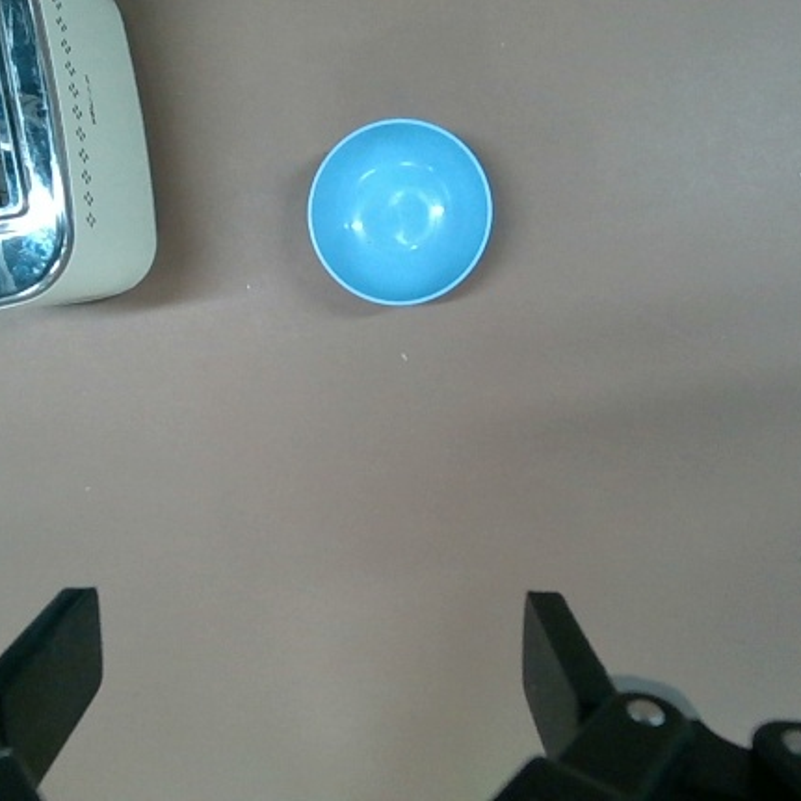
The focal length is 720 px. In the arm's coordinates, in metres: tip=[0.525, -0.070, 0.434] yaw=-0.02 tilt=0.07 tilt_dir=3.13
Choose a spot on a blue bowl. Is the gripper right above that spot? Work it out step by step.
Blue bowl: at (398, 196)
Spot straight below the gripper: (380, 391)
Gap right in the image ≈ 0.017 m
Gap up in the image ≈ 0.156 m
Image right, in the arm's axes = (cos(yaw), sin(yaw)) = (cos(-0.02), sin(-0.02)) = (1.000, -0.020)
Image up, in the arm's axes = (-sin(yaw), cos(yaw)) = (0.020, 1.000)
Move = gap right × image right + gap up × image up = 0.017 × (1.000, -0.020) + 0.156 × (0.020, 1.000) = (0.020, 0.156) m
Target = tip + move = (0.525, -0.070) + (0.020, 0.156) = (0.545, 0.086) m
Length of the move = √(0.020² + 0.156²) = 0.157 m
Lined up (within 0.02 m)? 0.157 ≥ 0.02, so no
